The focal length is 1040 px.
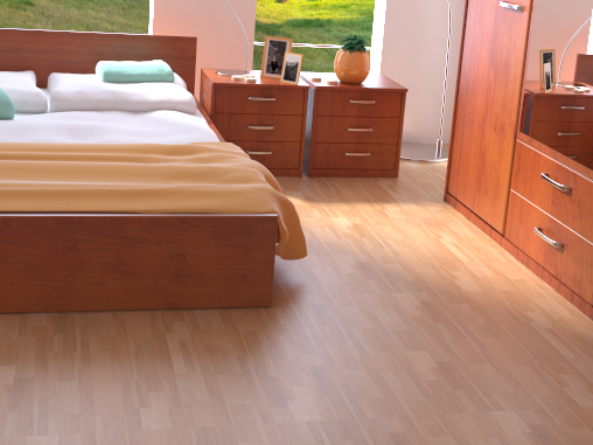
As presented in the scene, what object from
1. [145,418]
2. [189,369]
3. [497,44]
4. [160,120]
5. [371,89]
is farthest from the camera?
[371,89]

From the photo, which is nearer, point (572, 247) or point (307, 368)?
point (307, 368)

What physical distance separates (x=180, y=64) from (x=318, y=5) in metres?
2.46

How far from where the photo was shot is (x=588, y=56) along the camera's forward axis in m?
3.29

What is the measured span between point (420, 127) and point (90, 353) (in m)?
3.10

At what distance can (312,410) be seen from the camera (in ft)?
8.57

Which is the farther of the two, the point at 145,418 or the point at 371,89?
the point at 371,89

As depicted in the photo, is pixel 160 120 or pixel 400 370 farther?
pixel 160 120

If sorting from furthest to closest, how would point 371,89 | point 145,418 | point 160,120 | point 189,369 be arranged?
point 371,89
point 160,120
point 189,369
point 145,418

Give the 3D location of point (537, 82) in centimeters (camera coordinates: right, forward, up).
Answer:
(86, 364, 50)

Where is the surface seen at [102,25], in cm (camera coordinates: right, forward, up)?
(-133, 705, 135)

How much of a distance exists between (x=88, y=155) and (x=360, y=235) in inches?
43.4

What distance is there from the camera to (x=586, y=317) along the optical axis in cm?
333

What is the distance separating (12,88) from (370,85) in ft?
5.18

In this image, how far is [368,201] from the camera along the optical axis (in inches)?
175

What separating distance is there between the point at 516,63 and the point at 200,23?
1.89m

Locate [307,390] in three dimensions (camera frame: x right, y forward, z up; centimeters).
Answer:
(3, 271, -43)

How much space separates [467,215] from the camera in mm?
4286

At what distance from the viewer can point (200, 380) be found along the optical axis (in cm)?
273

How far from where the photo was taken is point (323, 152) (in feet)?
15.5

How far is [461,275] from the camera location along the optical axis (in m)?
3.63

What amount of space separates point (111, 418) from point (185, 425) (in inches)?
6.9

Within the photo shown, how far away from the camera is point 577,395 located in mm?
2792
